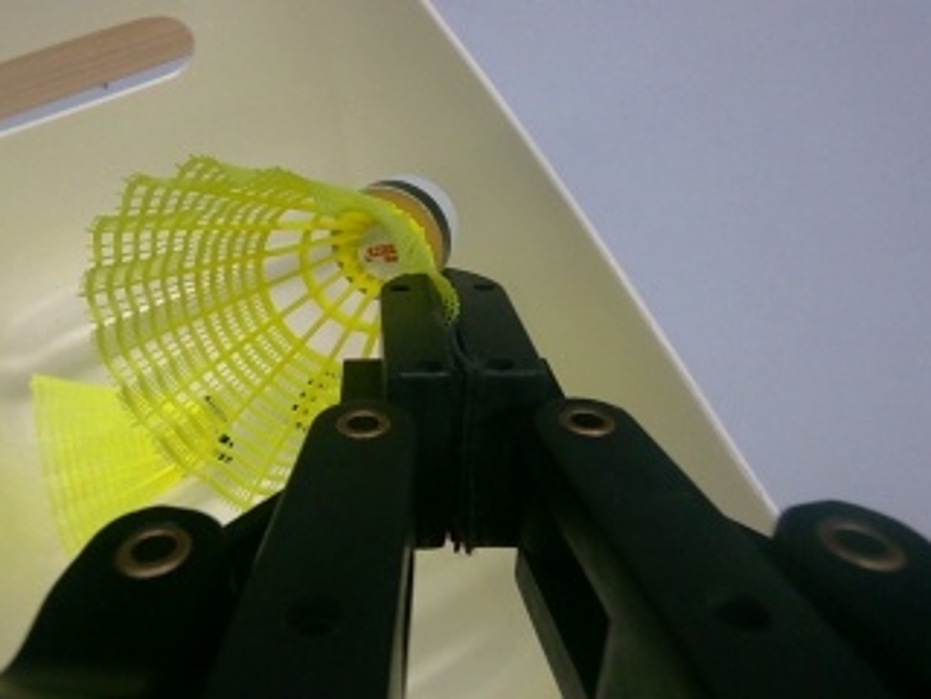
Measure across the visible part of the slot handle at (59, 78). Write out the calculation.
True size ≈ 2.1 cm
Edge pixels: (50, 49), (71, 112)
Apparent size = √((71 − 50)² + (112 − 49)²) = 66 px
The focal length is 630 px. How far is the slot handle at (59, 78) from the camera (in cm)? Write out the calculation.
Distance = focal length × true size / apparent size = 630 × 2.1 / 66 = 20.0 cm
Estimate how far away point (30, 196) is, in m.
0.24
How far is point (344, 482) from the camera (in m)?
0.07
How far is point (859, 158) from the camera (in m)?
0.35
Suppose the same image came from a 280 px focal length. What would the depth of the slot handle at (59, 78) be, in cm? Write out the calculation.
Distance = focal length × true size / apparent size = 280 × 2.1 / 66 = 8.9 cm
